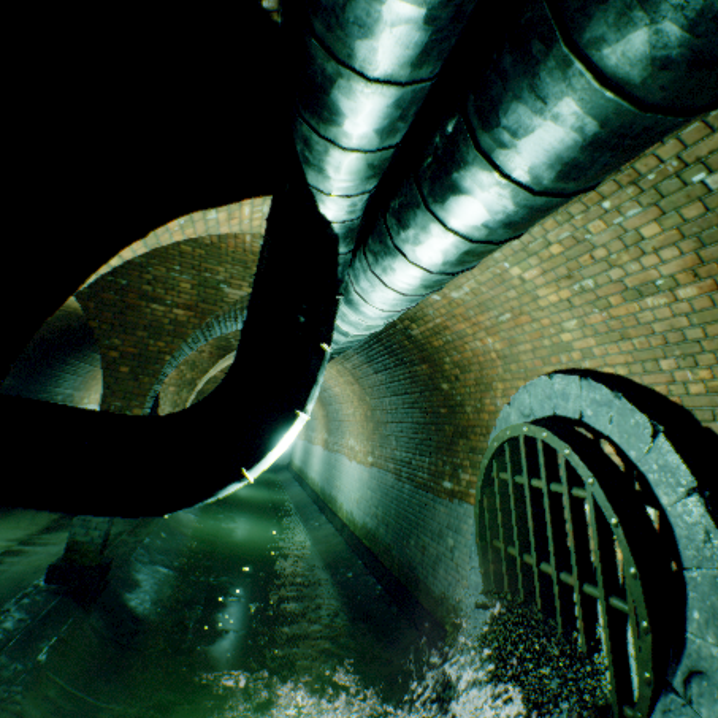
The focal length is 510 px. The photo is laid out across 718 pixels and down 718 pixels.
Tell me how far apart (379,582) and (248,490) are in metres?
13.8

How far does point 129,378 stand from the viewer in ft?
24.2

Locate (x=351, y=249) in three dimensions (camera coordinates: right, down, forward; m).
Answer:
(-0.04, -0.75, 3.43)

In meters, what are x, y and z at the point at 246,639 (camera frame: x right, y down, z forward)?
(-1.53, 3.87, 7.38)

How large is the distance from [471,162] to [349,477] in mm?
13379

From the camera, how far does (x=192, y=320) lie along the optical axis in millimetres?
7171

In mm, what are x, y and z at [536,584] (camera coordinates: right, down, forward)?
(1588, 1984, 4498)

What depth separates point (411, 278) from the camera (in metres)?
2.82

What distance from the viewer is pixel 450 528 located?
730cm

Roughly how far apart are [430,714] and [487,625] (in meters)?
1.18

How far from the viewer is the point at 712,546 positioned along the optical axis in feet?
9.65

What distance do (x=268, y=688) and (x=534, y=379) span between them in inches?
185

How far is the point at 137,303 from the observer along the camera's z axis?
6998 millimetres

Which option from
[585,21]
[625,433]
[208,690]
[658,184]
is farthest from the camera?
[208,690]

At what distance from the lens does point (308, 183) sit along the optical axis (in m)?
2.74

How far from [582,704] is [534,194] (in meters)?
4.33

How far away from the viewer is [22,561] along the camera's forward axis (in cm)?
861

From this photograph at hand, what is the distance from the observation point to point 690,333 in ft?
10.4

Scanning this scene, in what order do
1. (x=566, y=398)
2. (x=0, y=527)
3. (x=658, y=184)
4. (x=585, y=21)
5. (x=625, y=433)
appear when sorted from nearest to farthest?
(x=585, y=21), (x=658, y=184), (x=625, y=433), (x=566, y=398), (x=0, y=527)

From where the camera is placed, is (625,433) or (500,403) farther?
(500,403)

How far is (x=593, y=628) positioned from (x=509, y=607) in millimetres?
1226

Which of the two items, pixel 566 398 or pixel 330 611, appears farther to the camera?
pixel 330 611

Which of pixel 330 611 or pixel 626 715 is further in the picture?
pixel 330 611
